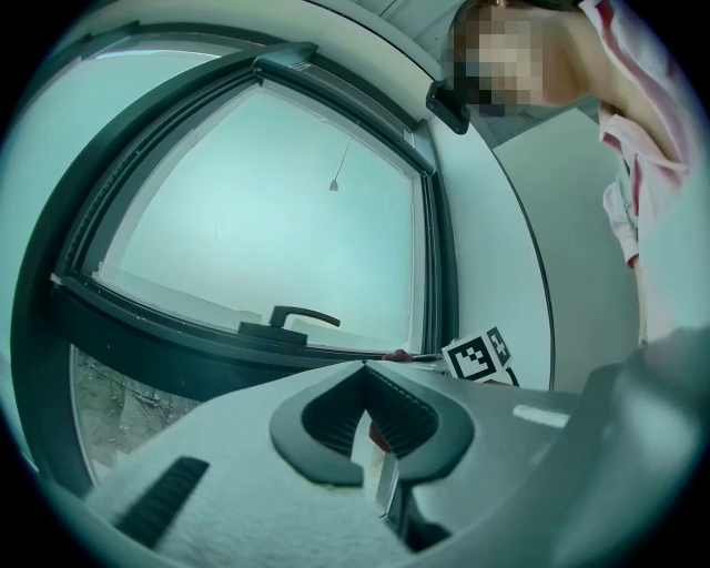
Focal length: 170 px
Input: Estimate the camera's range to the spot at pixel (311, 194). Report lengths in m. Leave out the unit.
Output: 0.394
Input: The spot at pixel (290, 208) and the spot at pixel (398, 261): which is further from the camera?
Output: spot at pixel (398, 261)
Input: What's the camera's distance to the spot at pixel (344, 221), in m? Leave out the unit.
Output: 0.437
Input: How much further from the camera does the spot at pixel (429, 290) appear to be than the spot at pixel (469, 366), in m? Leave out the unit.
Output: 0.309
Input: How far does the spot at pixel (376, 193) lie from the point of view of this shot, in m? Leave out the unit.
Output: 0.537
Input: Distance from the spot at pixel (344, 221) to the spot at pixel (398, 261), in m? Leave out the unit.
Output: 0.217
